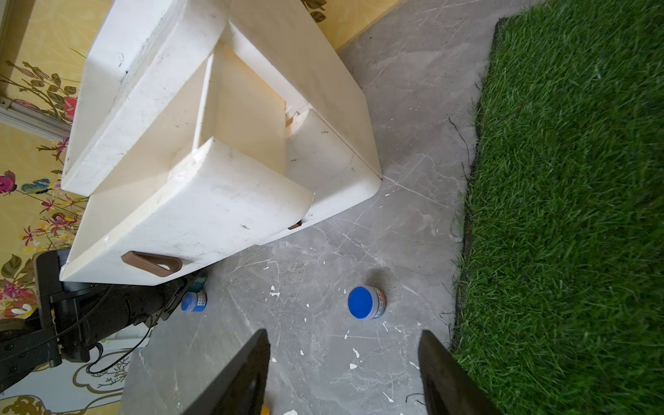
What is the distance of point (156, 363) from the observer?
1.534 feet

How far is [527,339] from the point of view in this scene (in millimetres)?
187

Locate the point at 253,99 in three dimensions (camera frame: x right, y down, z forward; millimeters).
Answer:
(-60, -72, 166)

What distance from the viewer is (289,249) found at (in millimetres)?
374

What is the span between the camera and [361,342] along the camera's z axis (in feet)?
0.88

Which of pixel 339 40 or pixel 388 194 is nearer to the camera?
pixel 388 194

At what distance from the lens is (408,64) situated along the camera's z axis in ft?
1.22

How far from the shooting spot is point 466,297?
0.22 meters

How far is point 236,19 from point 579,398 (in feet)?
1.10

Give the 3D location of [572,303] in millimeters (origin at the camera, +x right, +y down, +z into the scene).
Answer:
(182, 69, 180)

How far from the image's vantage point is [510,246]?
21.2 centimetres

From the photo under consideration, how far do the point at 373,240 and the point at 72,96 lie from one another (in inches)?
28.83

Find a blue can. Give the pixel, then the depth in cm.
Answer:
(194, 301), 43.7 cm

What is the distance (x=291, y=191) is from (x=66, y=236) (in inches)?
25.34

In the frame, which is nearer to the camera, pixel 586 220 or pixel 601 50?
pixel 586 220

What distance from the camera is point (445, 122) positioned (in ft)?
0.99

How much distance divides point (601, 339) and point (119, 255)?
36.4cm

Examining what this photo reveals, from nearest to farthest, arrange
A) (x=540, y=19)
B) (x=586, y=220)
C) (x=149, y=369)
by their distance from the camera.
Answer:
1. (x=586, y=220)
2. (x=540, y=19)
3. (x=149, y=369)
